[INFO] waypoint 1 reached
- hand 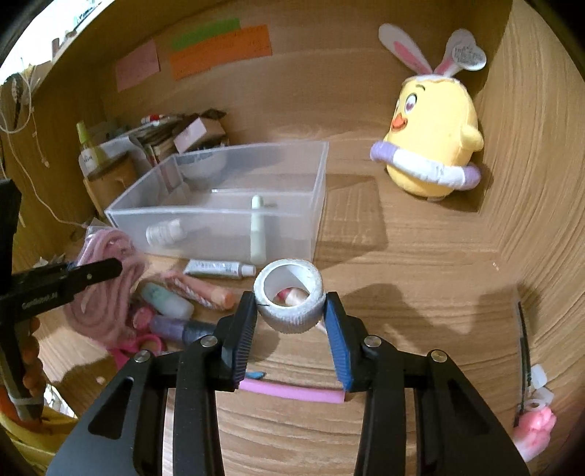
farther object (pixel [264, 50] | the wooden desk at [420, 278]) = pixel [264, 50]
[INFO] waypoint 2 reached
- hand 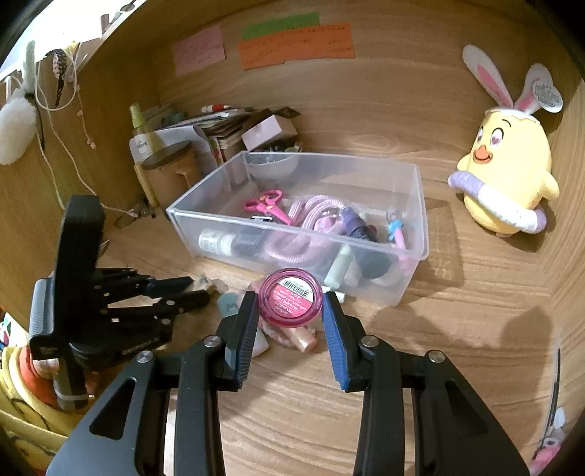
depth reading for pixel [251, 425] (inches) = 5.0
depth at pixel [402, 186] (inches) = 10.2
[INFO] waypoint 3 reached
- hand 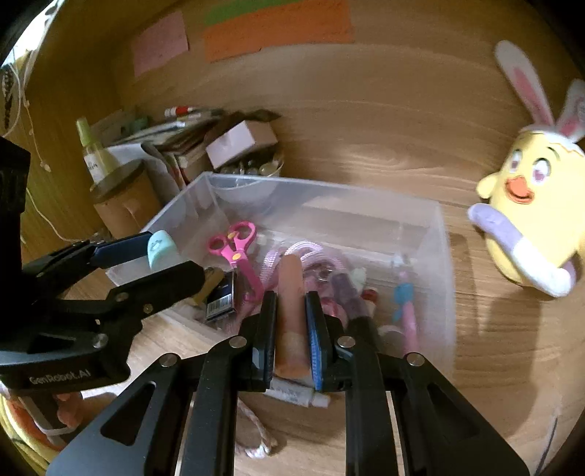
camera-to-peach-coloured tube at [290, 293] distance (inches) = 4.7
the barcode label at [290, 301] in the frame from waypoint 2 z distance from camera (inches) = 4.7
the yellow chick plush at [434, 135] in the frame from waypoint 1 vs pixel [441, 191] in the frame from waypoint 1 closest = yellow chick plush at [434, 135] in the frame from waypoint 1
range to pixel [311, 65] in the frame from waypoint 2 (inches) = 11.4
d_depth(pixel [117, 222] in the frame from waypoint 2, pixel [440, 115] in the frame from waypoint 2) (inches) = 5.5
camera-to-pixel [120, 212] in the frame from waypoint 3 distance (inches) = 8.5
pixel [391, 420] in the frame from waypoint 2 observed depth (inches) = 1.6
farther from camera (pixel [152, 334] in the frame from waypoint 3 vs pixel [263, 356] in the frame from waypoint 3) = pixel [152, 334] in the frame from waypoint 3
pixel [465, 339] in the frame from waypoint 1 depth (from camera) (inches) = 5.2
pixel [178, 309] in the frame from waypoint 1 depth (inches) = 7.1
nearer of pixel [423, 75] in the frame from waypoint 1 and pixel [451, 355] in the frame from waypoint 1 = pixel [451, 355] in the frame from waypoint 1
